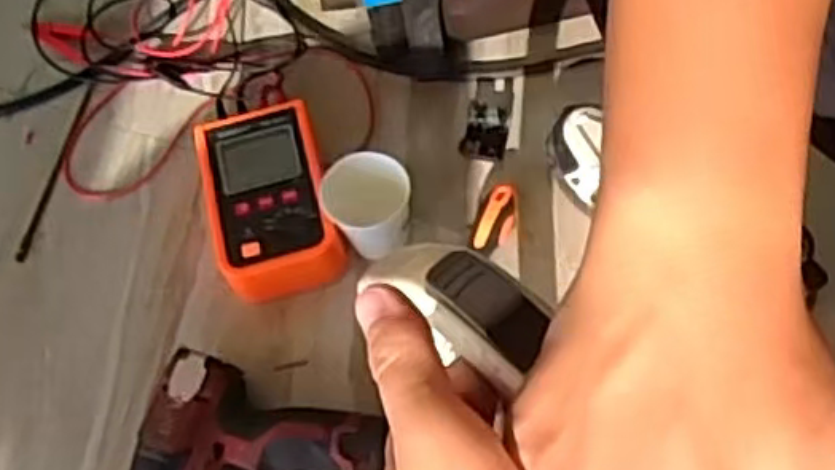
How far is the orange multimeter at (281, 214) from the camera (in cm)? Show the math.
Endpoints: (246, 111), (293, 296)
True size ≈ 17.0 cm
Size in pixels = sqrt((293 - 246)^2 + (296 - 111)^2) = 191 px
Focal length ≈ 980 px
Depth = focal length * true size / size in pixels = 980 * 17.0 / 191 = 87.2 cm
